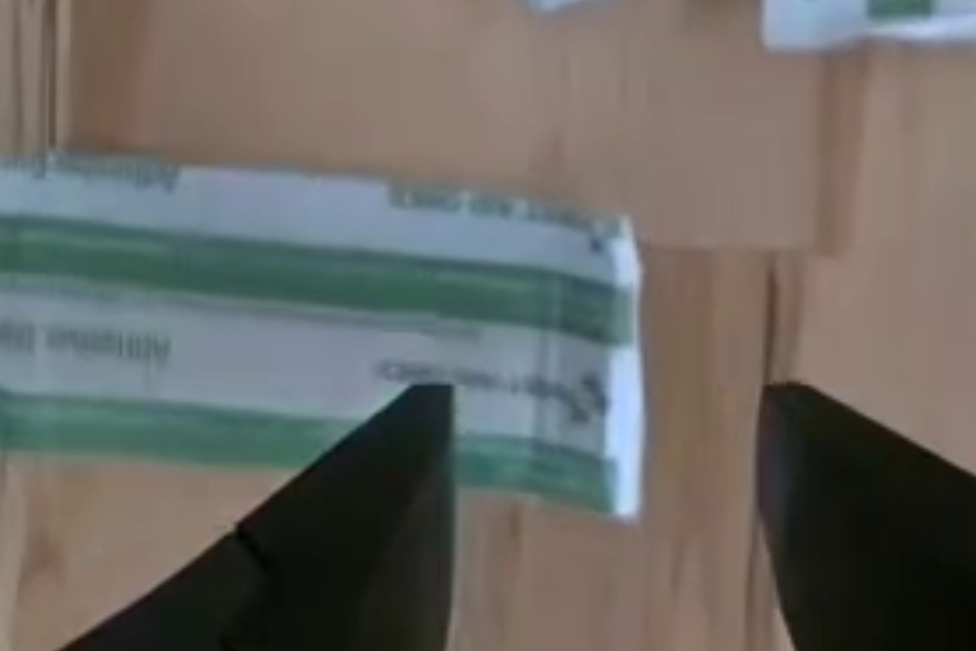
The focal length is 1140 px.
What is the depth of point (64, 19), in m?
0.125
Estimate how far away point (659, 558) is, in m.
0.134
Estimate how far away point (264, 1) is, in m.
0.124
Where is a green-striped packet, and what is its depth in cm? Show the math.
Location: (250, 323)
Edges: (244, 468), (268, 168)
Size in pixels = sqrt((268 - 244)^2 + (468 - 168)^2) = 301 px
Physical size: about 3.5 cm
Distance from the camera = focal length * physical size / size in pixels = 1140 * 3.5 / 301 = 13.3 cm
